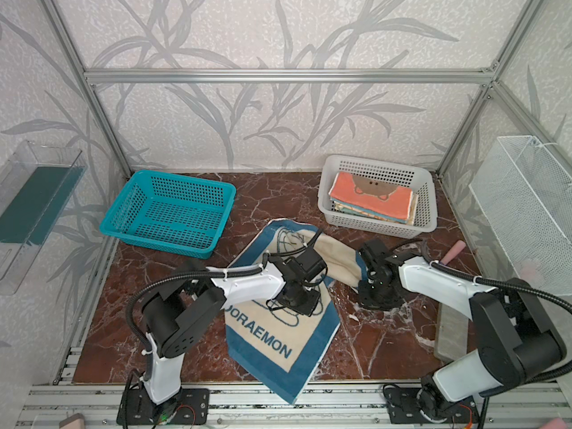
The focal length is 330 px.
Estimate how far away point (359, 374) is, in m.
0.81
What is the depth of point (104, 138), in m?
1.12
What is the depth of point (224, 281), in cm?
53.3
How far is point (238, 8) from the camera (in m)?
0.85
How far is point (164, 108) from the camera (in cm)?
108.3
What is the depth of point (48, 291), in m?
0.85
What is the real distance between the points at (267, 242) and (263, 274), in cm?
43.0
